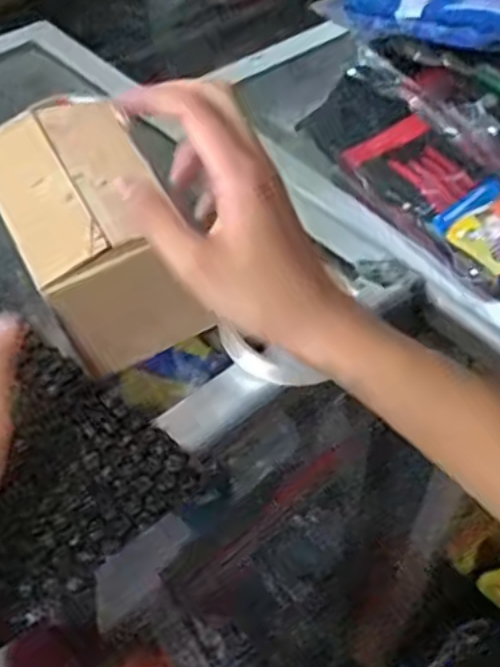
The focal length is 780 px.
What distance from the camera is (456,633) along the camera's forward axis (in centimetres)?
106.2

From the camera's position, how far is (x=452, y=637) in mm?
1061

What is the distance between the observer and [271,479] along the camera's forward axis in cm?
112.7

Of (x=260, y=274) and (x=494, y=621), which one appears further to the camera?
(x=494, y=621)

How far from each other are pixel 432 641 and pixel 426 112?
2.492ft

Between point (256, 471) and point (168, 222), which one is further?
point (256, 471)

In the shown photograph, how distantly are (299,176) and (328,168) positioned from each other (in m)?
0.023

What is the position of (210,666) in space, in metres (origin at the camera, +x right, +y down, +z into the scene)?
(-0.055, 0.459, 1.056)

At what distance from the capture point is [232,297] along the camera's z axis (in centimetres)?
36.5

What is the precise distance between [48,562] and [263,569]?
75.3 cm

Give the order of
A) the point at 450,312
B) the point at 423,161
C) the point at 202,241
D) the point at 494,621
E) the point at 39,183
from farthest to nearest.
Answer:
the point at 494,621
the point at 423,161
the point at 450,312
the point at 39,183
the point at 202,241

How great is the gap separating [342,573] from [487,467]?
776mm

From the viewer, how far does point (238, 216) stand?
0.355 meters

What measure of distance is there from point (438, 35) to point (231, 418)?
0.347 metres

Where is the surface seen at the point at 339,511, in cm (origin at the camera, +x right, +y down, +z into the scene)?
(13.0, 26.0, 111.5)

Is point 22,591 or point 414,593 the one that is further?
point 414,593

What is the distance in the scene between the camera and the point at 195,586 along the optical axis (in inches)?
42.99

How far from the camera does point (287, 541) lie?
1.113 m

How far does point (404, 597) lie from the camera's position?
3.542ft

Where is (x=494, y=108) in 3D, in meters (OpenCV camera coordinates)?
(0.193, -0.177, 0.616)

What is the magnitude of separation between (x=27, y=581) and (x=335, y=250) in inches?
11.28

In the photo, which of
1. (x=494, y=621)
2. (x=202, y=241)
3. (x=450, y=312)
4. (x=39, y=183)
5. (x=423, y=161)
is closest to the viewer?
(x=202, y=241)

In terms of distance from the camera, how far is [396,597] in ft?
3.546
